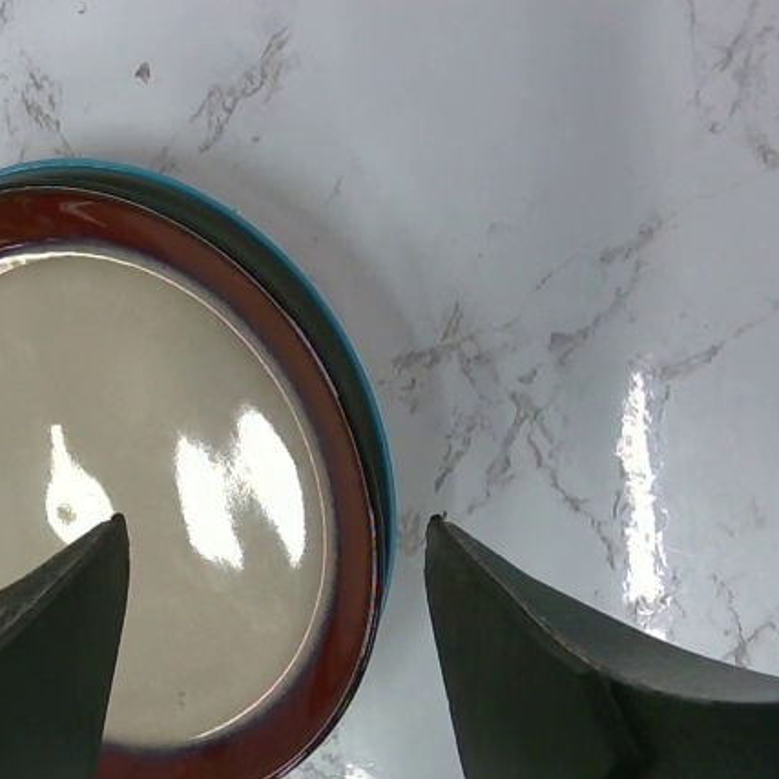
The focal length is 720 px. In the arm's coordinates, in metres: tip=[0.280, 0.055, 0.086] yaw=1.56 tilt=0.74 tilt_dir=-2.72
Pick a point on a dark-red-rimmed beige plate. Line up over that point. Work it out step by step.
Dark-red-rimmed beige plate: pixel (55, 363)
Spot straight below the gripper: (336, 486)
Error right in the image ≈ -0.101 m
Error up in the image ≈ 0.028 m
Image right, in the arm's axes = (cos(yaw), sin(yaw)) = (cos(1.56), sin(1.56)) = (0.011, 1.000)
Image up, in the arm's axes = (-sin(yaw), cos(yaw)) = (-1.000, 0.011)
Move = error right × image right + error up × image up = -0.101 × (0.011, 1.000) + 0.028 × (-1.000, 0.011) = (-0.029, -0.101) m
Target = tip + move = (0.280, 0.055) + (-0.029, -0.101) = (0.251, -0.046) m
Length of the move = √((-0.029)² + (-0.101)²) = 0.105 m
Lined up before moving (within 0.02 m)? 0.105 ≥ 0.02, so no
